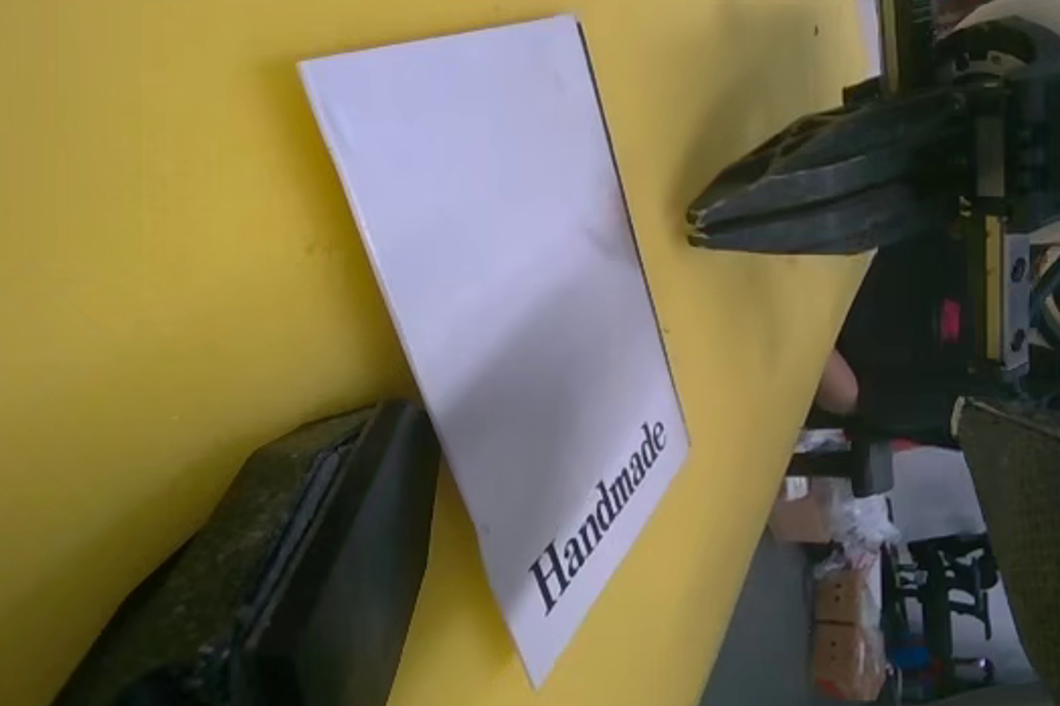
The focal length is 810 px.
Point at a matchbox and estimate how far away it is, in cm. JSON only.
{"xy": [518, 381], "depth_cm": 10.8}
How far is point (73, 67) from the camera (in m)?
0.073
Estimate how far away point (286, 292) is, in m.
0.089
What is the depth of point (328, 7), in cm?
9.6
